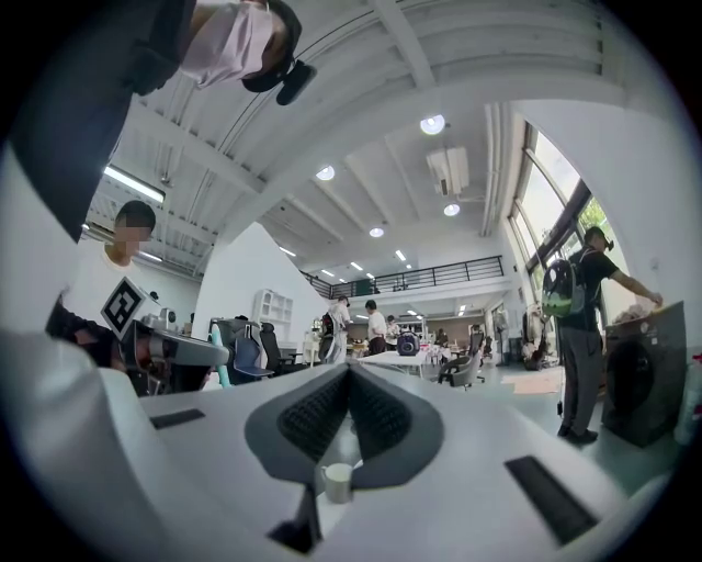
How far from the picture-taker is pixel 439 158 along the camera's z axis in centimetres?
356.2

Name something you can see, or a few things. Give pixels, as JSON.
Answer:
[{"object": "cup", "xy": [338, 481]}]

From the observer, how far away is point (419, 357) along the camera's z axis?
5.564 feet

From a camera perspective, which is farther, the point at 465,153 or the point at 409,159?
the point at 409,159

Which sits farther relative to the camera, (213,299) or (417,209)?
(417,209)

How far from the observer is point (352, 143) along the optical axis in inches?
42.85

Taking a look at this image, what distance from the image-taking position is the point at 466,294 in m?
5.24

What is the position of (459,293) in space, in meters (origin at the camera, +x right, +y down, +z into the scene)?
(3.797, 0.444, 5.355)

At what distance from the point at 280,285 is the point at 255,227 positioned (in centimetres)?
170.6

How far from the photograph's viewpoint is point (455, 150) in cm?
323.6

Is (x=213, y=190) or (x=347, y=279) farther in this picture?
(x=347, y=279)

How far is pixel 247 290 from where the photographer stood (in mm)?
3423

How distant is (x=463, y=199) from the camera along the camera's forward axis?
181.96 inches

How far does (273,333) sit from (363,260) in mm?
5607

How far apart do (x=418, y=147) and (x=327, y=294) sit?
6.65 metres

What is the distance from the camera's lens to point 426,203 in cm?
584.0

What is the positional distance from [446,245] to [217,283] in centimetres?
739.7

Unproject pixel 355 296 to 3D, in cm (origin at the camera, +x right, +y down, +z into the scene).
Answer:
(11.2, 67.4, 706.3)
